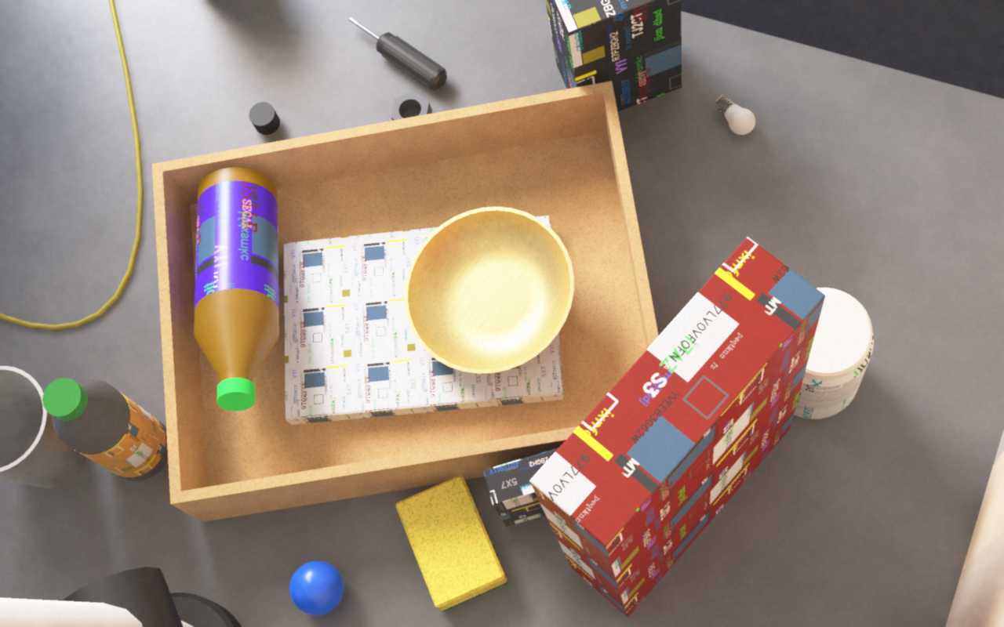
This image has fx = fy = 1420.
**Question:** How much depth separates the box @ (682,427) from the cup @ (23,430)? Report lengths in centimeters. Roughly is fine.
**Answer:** 39 centimetres

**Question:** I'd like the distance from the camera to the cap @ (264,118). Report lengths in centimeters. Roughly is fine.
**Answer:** 129 centimetres

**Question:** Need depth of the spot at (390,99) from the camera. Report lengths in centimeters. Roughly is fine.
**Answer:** 130 centimetres

